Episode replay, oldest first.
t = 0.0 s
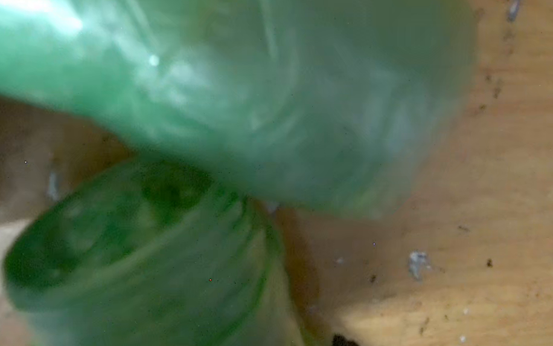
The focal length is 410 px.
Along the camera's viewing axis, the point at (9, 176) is 6.8 centimeters out.
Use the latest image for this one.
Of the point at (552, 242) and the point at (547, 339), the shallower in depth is the point at (552, 242).
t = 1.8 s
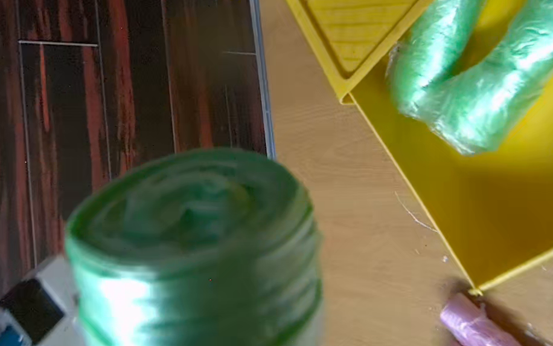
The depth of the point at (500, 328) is 42.3 centimeters.
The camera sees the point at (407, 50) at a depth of 26.5 centimeters.
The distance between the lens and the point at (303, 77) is 61.9 centimeters.
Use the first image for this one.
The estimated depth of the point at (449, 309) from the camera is 12.5 centimeters.
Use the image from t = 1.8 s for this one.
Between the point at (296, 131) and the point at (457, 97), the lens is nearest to the point at (457, 97).
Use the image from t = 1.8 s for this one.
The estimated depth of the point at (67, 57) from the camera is 55.0 centimeters.
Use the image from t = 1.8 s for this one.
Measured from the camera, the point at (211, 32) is 69.0 centimeters away.
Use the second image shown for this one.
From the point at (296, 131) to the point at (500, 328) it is 34.4 centimeters.
